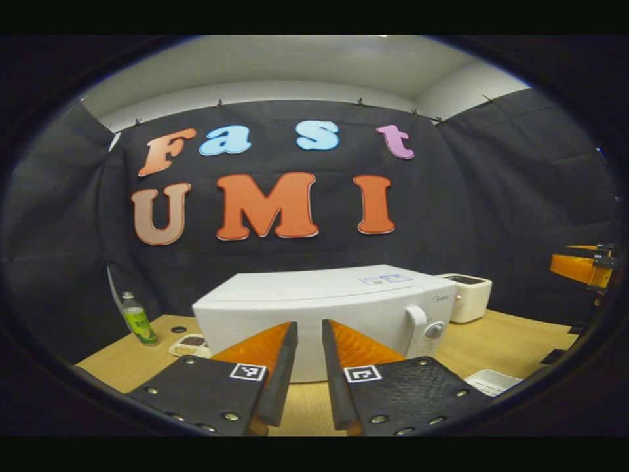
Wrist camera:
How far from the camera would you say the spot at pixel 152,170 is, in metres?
0.624
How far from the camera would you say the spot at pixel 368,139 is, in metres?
0.736
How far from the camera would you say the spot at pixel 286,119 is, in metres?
0.692
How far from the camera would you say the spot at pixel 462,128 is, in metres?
0.743
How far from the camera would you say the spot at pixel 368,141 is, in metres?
0.735
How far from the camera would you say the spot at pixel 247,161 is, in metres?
0.678
